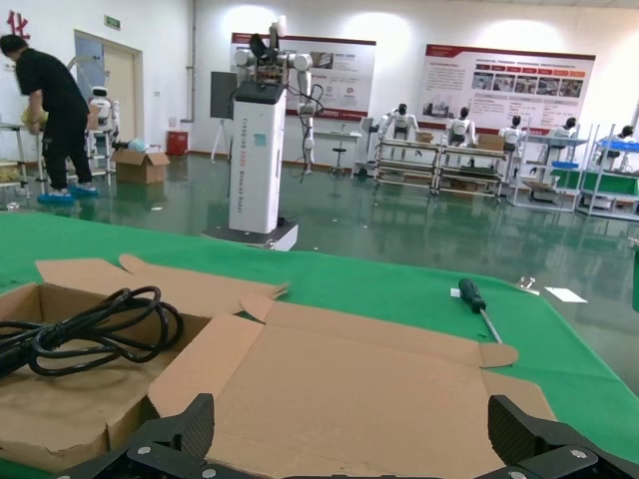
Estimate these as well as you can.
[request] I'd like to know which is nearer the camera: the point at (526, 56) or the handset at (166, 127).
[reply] Not in the image.
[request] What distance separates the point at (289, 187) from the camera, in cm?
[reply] Around 556 cm.
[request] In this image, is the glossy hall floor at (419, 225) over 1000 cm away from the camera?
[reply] No.
